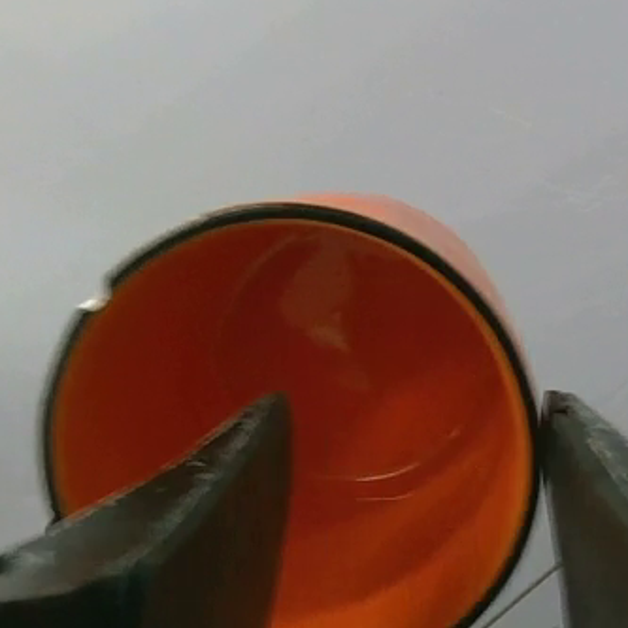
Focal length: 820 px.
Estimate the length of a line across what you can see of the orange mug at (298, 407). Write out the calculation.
Real size ≈ 8.5 cm
Endpoints: (120, 267), (509, 572)
Size in pixels = √((509 − 120)² + (572 − 267)²) = 494 px
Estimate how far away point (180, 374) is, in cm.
17.3
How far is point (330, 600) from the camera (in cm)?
16.4
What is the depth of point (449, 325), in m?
0.185
